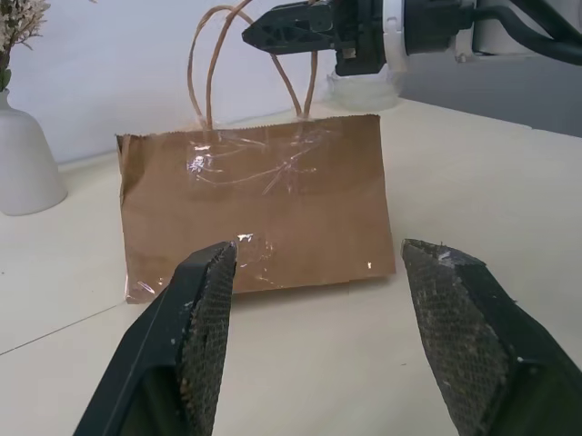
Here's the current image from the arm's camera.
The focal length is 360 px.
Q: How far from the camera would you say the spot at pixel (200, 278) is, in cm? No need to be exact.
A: The camera is 7 centimetres from the spot at pixel (200, 278).
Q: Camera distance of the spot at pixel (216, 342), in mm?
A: Looks like 78 millimetres.
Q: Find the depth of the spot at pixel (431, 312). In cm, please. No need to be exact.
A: The depth is 8 centimetres.
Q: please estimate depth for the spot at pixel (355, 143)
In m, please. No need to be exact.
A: The camera is 0.28 metres from the spot at pixel (355, 143).
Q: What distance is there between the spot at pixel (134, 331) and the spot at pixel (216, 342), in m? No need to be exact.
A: Approximately 0.02 metres.
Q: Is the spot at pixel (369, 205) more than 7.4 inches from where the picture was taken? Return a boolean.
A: true
